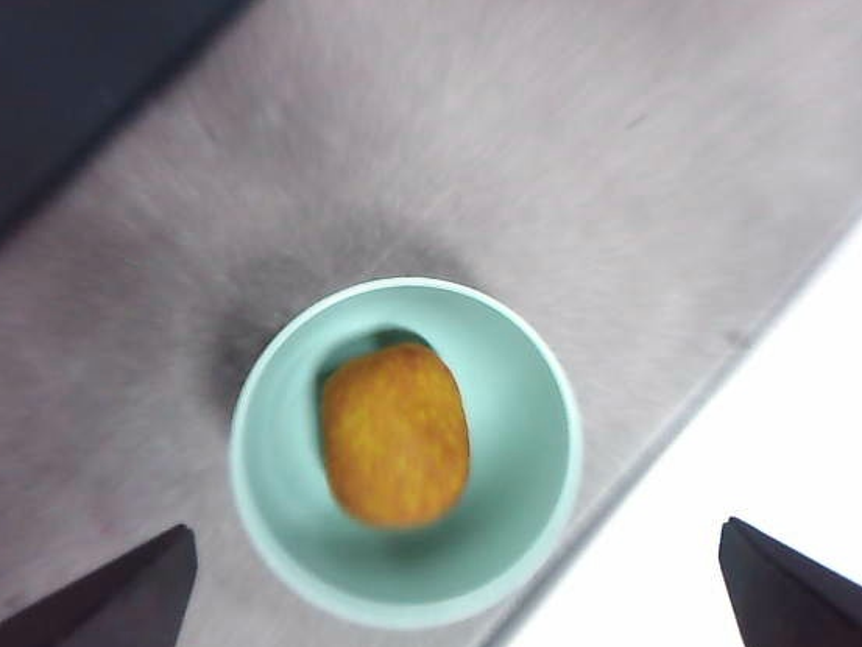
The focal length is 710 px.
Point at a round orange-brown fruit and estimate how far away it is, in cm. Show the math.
Position in the image: (392, 404)
Edge pixels: (386, 348), (405, 525)
Span in pixels = sqrt((405 - 386)^2 + (525 - 348)^2) = 178 px
Actual span ≈ 6.7 cm
Depth = focal length * actual span / span in pixels = 710 * 6.7 / 178 = 26.7 cm
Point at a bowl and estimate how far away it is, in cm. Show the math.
Position in the image: (429, 576)
Edge pixels: (229, 453), (580, 453)
Span in pixels = 580 - 229 = 351 px
Actual span ≈ 12.3 cm
Depth = focal length * actual span / span in pixels = 710 * 12.3 / 351 = 24.9 cm
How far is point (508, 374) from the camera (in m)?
0.28
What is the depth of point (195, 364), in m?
0.29
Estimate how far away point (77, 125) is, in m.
0.28
